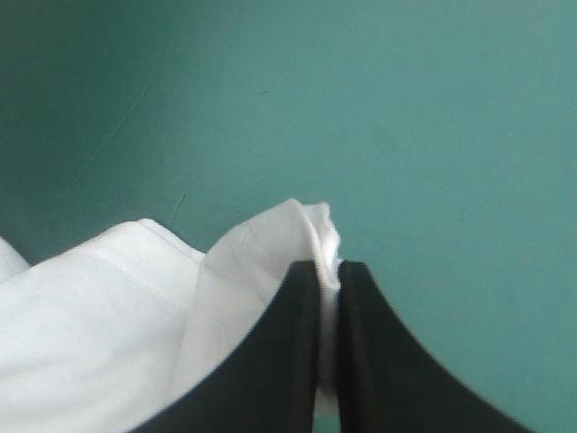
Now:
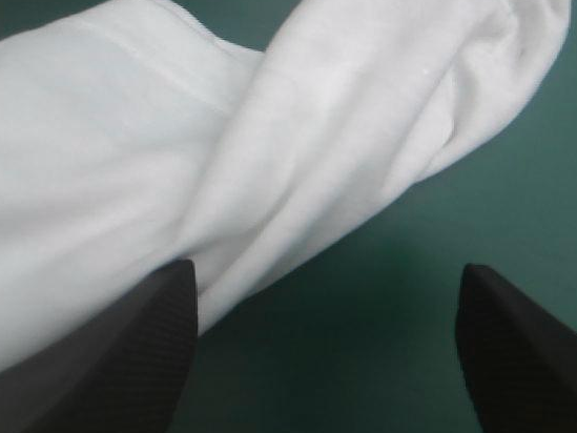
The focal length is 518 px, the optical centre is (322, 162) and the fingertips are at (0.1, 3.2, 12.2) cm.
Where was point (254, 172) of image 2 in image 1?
[204, 360]
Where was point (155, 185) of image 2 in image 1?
[140, 381]
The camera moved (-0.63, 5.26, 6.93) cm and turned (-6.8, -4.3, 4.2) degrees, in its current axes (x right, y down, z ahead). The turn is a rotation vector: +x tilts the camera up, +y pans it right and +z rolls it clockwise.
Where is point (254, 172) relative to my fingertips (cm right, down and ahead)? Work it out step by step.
Match in image 1: (204, 360)
Lens distortion: small
With the camera's turn undone = (204, 360) rotated by (6.8, 4.3, -4.2) degrees = (260, 296)
Parallax in y = 296 - 172 = 124 px
Pixels from centre = 296 - 162 = 134 px
Depth = (focal length * move down - pixels from centre * move ahead) / parallax = (518 * 5.26 - 134 * 6.93) / 124 = (2724.68 - 928.62) / 124 = 1796.06 / 124 = 14.5 cm
Right of the camera = (x - centre x) * depth / focal length = (254 - 322) * 14.5 / 518 = -1.9 cm
Down from the camera = (y - centre y) * depth / focal length = (172 - 162) * 14.5 / 518 = 0.3 cm
Offset = (right, down, depth) - fingertips = (-1.9, 0.3, 14.5) - (0.1, 3.2, 12.2) = (-2.0, -2.9, 2.3) cm
Between the fingers? no
